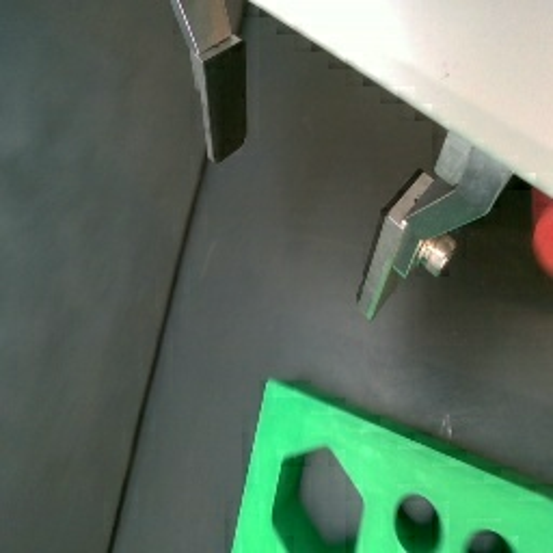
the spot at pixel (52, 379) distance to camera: 26.7 centimetres
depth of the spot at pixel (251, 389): 26.6 centimetres
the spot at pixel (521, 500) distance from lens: 15.2 centimetres
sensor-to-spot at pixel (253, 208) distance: 29.2 centimetres
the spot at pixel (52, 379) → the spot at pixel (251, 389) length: 15.9 centimetres
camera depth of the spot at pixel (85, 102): 27.2 centimetres
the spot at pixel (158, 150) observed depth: 29.7 centimetres
